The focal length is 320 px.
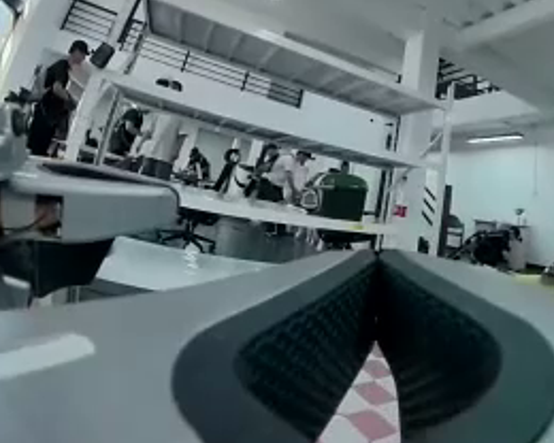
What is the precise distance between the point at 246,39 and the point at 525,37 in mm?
2599

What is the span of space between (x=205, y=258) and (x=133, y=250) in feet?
1.35

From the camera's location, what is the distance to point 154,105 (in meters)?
1.82

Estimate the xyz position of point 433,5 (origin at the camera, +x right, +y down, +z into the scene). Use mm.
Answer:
(1258, -1767, 2041)

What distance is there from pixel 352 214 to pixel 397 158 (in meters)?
0.41

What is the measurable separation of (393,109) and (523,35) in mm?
1592

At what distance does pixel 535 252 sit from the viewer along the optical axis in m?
4.07

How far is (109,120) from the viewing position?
1789mm

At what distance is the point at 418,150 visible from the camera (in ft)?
7.47

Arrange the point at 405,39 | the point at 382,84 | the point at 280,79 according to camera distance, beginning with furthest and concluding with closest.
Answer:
the point at 405,39, the point at 280,79, the point at 382,84

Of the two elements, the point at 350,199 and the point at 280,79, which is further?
the point at 280,79

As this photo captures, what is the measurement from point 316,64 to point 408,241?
145.3cm

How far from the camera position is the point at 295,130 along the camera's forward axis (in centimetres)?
157.8

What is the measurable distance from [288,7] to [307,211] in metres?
6.34

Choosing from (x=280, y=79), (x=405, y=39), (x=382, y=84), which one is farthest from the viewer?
(x=405, y=39)

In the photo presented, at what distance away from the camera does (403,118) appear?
230.6 centimetres

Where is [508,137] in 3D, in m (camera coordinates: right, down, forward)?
(3.745, -1.153, 4.285)

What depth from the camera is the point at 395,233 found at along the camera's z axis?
1.81 meters

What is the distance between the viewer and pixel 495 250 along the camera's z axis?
4239 millimetres

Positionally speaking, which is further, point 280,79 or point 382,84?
point 280,79

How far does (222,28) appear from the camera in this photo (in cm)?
146.0

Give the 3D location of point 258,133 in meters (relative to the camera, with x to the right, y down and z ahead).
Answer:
(-0.123, -0.520, 1.958)
